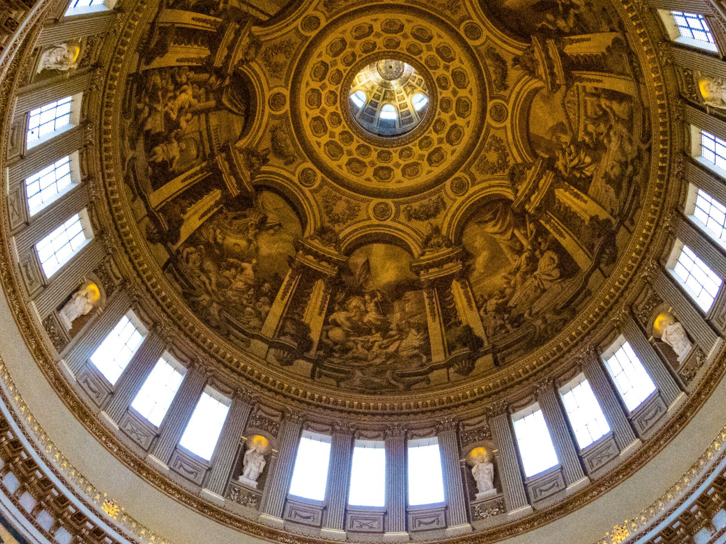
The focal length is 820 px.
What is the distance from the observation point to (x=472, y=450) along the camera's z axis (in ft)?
87.9

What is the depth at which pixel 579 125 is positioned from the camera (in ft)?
99.0

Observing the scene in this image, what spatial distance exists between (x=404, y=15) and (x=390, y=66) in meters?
3.71

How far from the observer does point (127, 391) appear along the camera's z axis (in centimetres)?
2462

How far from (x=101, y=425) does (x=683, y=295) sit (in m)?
17.2

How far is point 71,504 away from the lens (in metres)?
19.3

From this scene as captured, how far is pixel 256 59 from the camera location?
31722 millimetres

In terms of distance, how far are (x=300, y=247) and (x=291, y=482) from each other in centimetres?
1046

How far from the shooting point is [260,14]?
30301 millimetres

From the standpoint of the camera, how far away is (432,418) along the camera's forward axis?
1133 inches

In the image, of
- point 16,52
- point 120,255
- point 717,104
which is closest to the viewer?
point 16,52

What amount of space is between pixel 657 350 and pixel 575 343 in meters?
3.86

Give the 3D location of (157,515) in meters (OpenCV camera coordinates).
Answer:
(-5.36, 6.33, 21.92)

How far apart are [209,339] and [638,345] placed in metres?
14.3

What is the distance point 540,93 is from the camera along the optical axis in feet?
103

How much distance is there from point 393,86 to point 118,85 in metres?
13.2

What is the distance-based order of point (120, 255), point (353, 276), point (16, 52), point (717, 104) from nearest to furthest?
1. point (16, 52)
2. point (717, 104)
3. point (120, 255)
4. point (353, 276)

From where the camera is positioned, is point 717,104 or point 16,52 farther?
point 717,104

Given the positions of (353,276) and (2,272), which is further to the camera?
(353,276)

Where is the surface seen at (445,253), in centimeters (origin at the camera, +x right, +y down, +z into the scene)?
(331, -73, 3282)

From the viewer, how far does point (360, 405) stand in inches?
1149

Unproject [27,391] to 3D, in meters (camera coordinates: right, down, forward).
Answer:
(-8.25, 2.94, 20.68)
